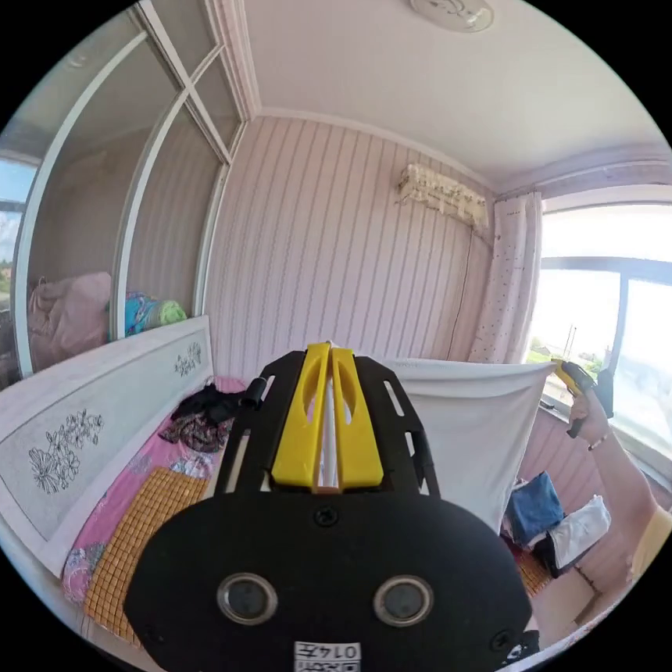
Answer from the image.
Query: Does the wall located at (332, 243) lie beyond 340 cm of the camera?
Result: nope
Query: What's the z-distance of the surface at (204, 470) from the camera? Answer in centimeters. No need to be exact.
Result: Maybe 80 cm.
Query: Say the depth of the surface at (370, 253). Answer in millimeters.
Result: It's about 1733 mm away.
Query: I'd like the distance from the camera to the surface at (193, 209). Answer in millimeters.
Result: The camera is 1349 mm from the surface at (193, 209).
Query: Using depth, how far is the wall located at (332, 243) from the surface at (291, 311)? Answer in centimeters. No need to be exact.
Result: Roughly 63 cm in a straight line.
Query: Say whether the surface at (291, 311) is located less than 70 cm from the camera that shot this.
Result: nope
